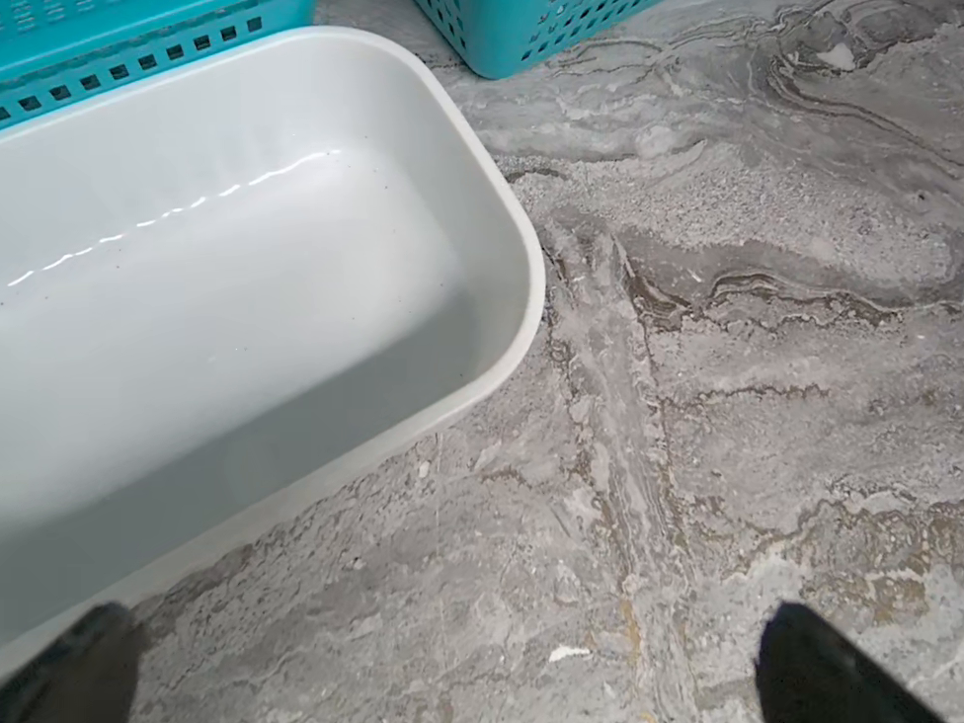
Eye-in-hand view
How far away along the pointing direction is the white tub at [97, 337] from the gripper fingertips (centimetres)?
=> ~17.0 cm
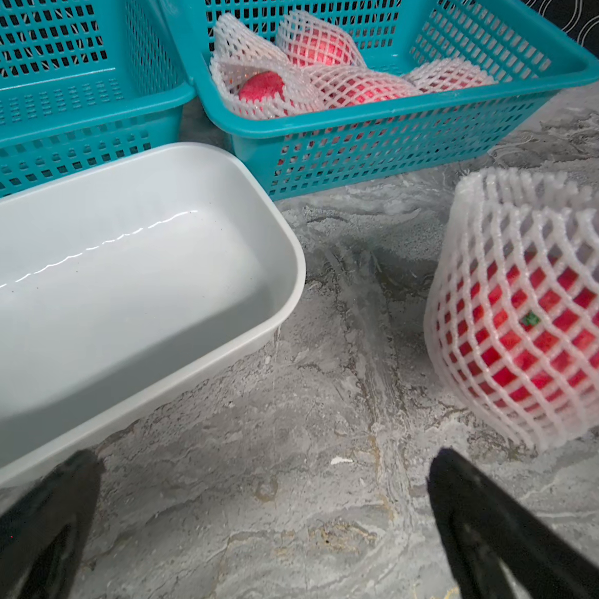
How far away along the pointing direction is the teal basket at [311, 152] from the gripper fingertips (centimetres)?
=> ~21.9 cm
